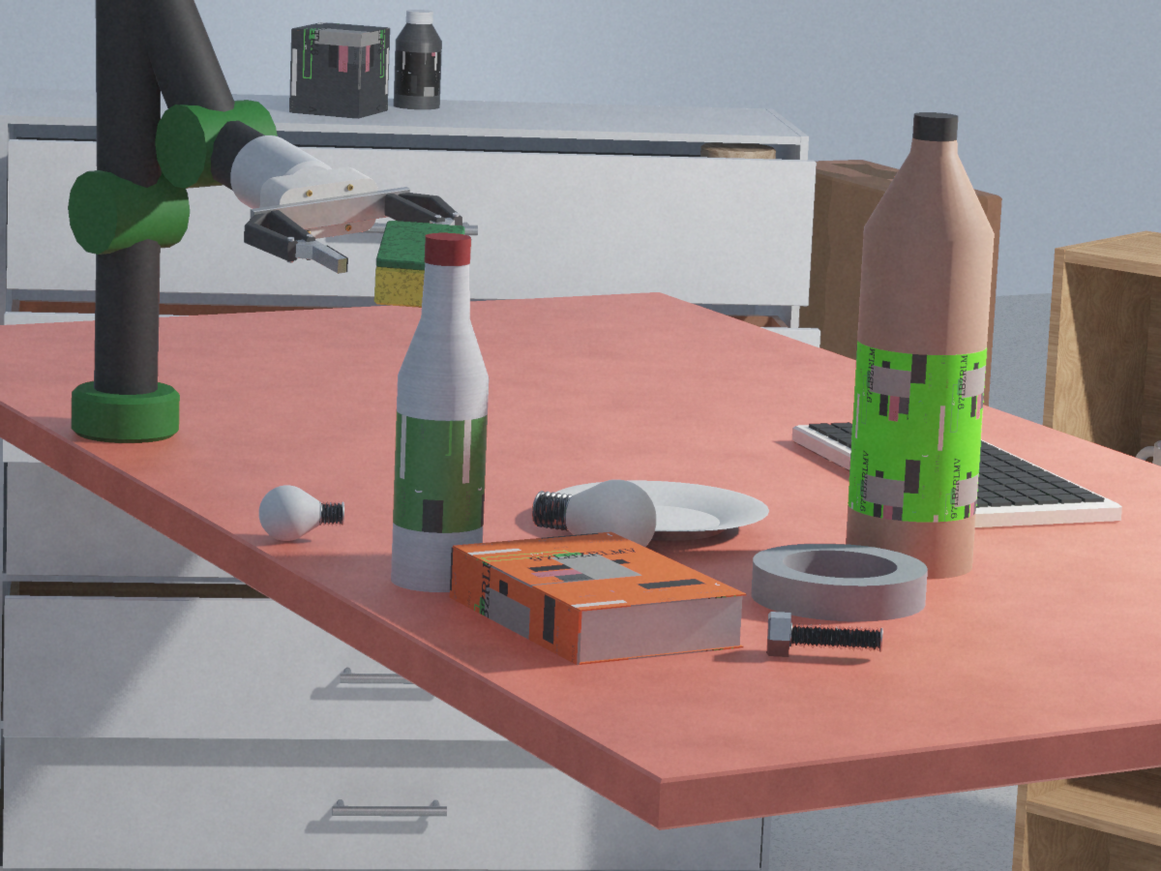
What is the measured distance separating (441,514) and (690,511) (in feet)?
1.001

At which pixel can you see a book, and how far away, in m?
(596, 597), 2.362 m

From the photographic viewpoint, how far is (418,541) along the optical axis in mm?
2493

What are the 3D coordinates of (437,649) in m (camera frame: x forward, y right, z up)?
(2.359, -0.088, -0.133)

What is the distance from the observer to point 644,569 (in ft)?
7.998

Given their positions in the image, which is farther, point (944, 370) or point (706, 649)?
point (944, 370)

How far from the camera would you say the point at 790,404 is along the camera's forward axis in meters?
3.160

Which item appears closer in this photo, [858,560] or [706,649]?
[706,649]

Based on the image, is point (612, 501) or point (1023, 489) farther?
point (1023, 489)

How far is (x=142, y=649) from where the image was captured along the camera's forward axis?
4.106m

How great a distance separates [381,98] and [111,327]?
1.324m

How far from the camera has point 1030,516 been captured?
9.031ft

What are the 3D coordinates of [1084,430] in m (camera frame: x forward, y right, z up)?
(3.659, 0.483, 0.005)

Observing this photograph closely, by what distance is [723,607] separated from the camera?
2383mm

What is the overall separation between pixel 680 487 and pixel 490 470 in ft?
0.544

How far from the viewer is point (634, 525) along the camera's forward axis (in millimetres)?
2581

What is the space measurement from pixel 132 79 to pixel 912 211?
0.651 m

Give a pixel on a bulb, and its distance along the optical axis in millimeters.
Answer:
[599,511], 2582 millimeters

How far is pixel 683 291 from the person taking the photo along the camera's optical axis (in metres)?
4.038
